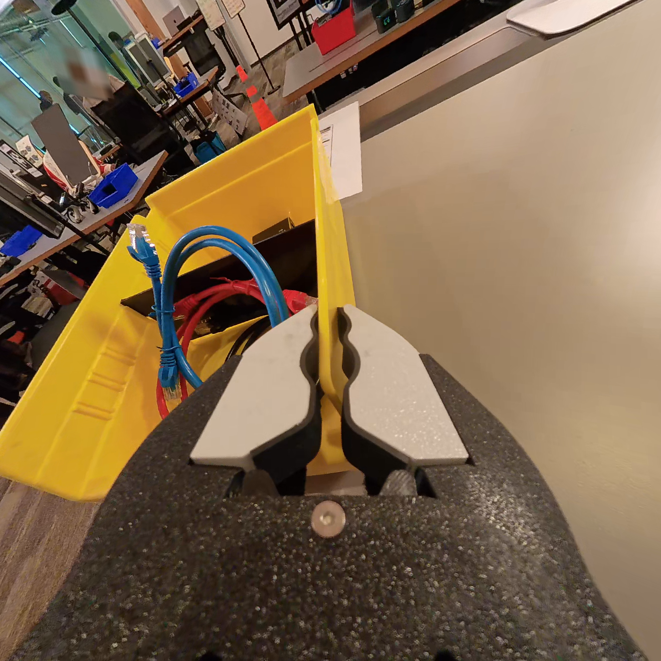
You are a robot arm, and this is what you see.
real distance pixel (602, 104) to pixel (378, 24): 1496 millimeters.
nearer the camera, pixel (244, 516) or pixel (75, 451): Pixel (244, 516).
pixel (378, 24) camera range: 1218 millimeters.
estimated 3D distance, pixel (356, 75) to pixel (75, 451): 1837 millimeters.
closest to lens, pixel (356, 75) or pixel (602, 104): Pixel (602, 104).
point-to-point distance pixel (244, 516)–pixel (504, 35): 620 millimeters.
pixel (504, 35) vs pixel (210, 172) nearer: Pixel (210, 172).
